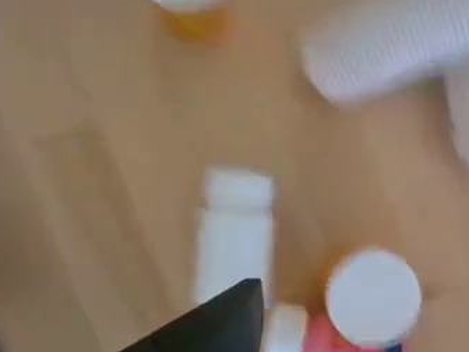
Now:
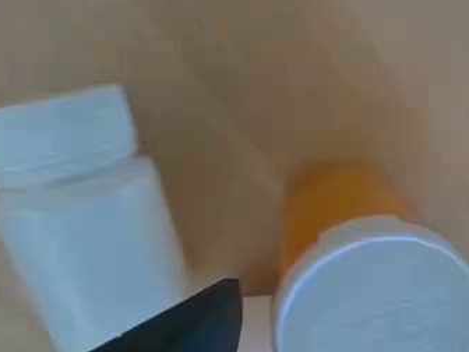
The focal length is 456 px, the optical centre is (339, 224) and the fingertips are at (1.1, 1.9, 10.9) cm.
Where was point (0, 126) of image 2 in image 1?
[229, 177]
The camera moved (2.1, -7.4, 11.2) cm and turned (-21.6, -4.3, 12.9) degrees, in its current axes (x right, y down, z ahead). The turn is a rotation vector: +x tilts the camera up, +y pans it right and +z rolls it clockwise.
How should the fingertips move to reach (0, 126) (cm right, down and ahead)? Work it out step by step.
Same point in image 1: (229, 177)
Lens distortion: small
With the camera's turn undone = (229, 177) rotated by (21.6, 4.3, -12.9) degrees = (226, 17)
Disparity in x = 226 - 0 = 226 px
Pixels from centre = 226 - 339 = -113 px
Depth = (focal length * move right - pixels from centre * move ahead) / disparity = (456 * 2.1 - (-113) * 11.2) / 226 = (957.6 - (-1265.6)) / 226 = 2223.2 / 226 = 9.8 cm
Right of the camera = (x - centre x) * depth / focal length = (0 - 339) * 9.8 / 456 = -7.3 cm
Down from the camera = (y - centre y) * depth / focal length = (126 - 224) * 9.8 / 456 = -2.1 cm
Offset = (right, down, depth) - fingertips = (-7.3, -2.1, 9.8) - (1.1, 1.9, 10.9) = (-8.4, -4.0, -1.1) cm
If I closed now, would that point be between the fingertips? no
